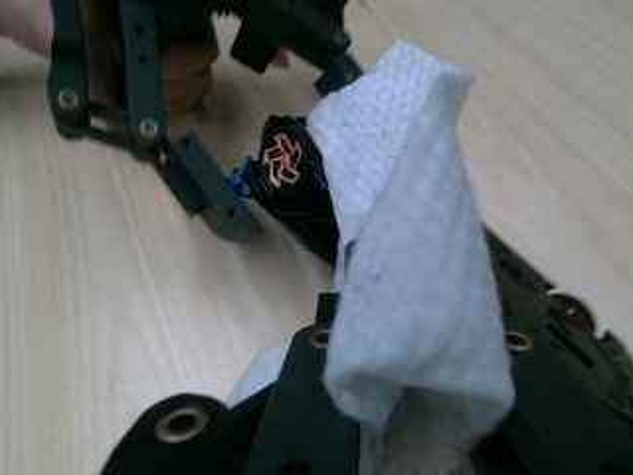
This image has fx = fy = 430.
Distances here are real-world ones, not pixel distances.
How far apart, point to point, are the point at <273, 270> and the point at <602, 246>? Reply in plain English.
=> The segment joining the point at <273, 270> and the point at <602, 246> has a length of 138 mm.
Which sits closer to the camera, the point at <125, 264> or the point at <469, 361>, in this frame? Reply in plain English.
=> Of the point at <125, 264> and the point at <469, 361>, the one in front from the camera's view is the point at <469, 361>.
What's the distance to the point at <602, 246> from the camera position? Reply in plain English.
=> In this image, the depth of the point at <602, 246> is roughly 170 mm.
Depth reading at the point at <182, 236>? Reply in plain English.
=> The point at <182, 236> is at a depth of 196 mm.
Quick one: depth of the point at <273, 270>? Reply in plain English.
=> The distance between the lens and the point at <273, 270> is 181 mm.
